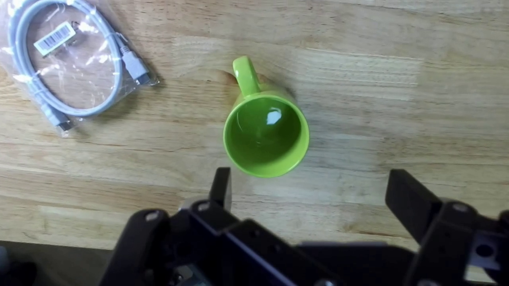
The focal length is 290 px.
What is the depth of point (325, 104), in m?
0.370
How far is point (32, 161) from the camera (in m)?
0.405
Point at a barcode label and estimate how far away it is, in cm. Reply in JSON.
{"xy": [55, 39], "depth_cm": 33.8}
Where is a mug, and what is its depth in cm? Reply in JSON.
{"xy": [265, 132], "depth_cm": 37.8}
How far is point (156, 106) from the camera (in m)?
0.374
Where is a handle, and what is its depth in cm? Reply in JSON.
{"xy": [246, 76], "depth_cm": 28.4}
